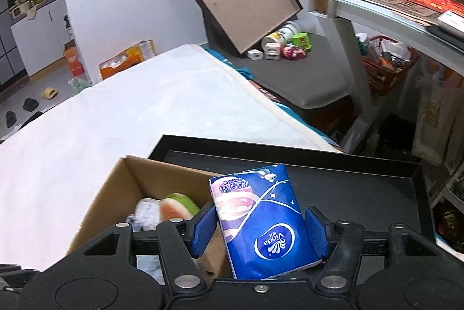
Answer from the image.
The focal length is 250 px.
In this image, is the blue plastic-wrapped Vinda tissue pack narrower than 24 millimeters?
No

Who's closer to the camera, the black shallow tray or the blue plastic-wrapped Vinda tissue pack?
Out of the black shallow tray and the blue plastic-wrapped Vinda tissue pack, closest to the camera is the blue plastic-wrapped Vinda tissue pack.

